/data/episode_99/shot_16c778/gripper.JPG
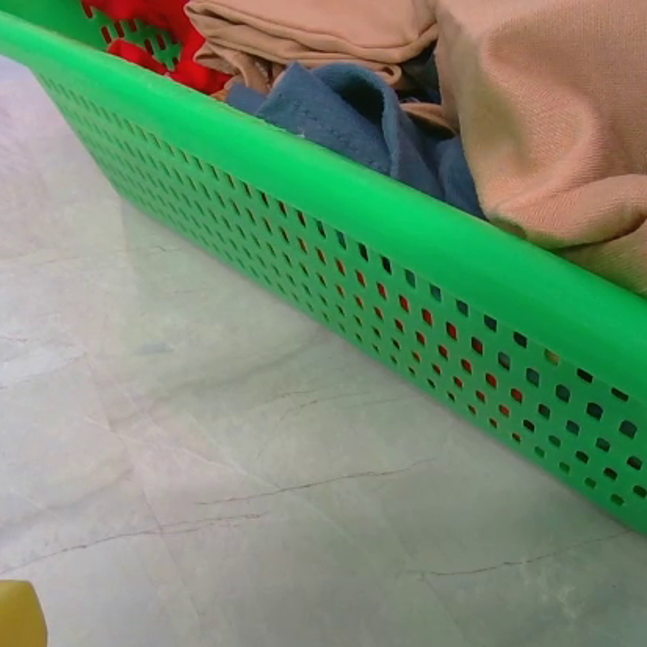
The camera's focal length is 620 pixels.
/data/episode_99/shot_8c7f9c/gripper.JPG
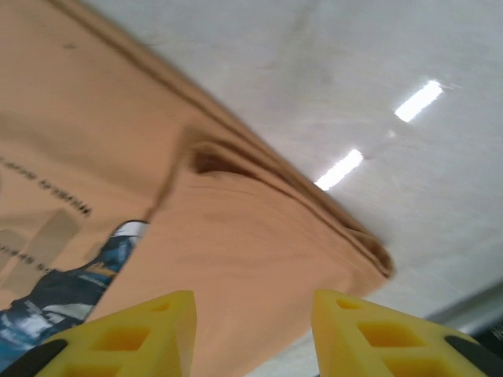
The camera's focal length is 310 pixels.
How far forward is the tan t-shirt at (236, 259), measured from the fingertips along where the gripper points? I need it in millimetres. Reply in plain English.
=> Approx. 82 millimeters.
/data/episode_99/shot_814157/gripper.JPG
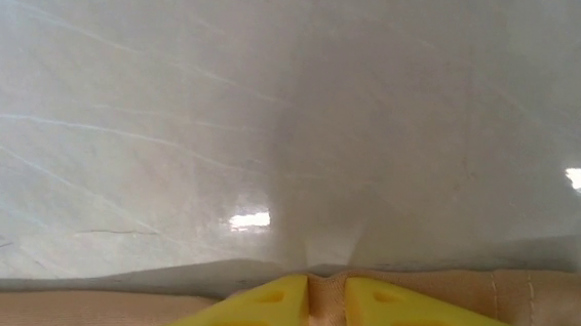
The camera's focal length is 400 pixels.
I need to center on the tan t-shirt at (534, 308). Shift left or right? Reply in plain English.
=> My answer: right.
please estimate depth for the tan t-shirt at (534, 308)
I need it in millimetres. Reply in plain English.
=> 78 millimeters or so.
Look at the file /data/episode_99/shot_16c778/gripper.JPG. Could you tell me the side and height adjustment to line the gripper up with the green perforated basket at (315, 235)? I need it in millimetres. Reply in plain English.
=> Move the gripper 8 millimeters left and 35 millimeters up.
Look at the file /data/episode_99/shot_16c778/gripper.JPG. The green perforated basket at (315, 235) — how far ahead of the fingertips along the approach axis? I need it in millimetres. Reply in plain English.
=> 92 millimeters along the approach axis.
